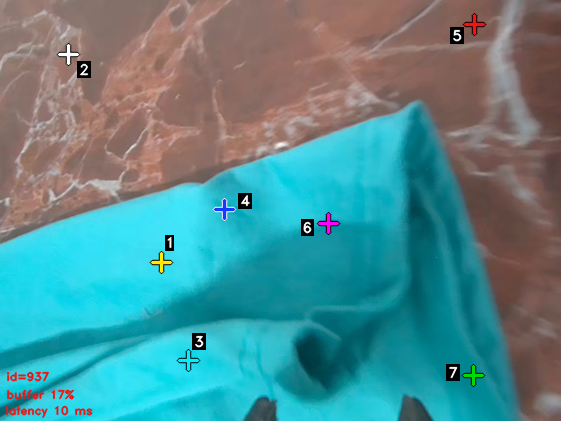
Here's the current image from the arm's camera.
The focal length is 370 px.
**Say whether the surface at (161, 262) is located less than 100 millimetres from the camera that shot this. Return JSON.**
{"answer": false}

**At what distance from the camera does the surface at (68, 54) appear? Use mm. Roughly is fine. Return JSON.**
{"answer_mm": 226}

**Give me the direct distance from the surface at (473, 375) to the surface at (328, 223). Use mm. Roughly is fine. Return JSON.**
{"answer_mm": 73}

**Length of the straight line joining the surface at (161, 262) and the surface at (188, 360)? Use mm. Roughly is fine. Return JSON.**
{"answer_mm": 41}

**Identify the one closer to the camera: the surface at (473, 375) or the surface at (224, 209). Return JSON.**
{"answer": "surface at (473, 375)"}

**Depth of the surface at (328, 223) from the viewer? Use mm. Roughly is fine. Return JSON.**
{"answer_mm": 148}

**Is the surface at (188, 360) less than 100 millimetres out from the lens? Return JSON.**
{"answer": false}

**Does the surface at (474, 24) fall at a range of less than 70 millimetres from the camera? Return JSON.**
{"answer": false}

